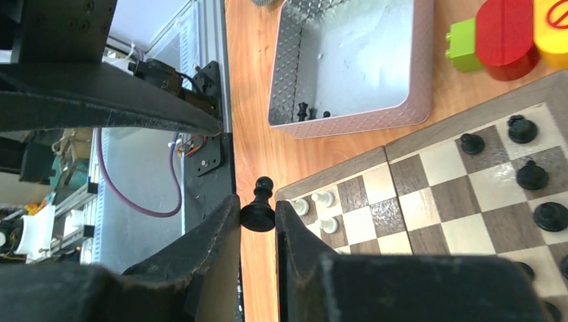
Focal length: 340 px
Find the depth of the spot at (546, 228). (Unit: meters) 0.227 m
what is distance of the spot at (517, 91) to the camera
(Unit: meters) 0.260 m
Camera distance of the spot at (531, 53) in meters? 0.262 m
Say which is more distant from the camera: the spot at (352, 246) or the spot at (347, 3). The spot at (347, 3)
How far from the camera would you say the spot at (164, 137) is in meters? 0.664 m
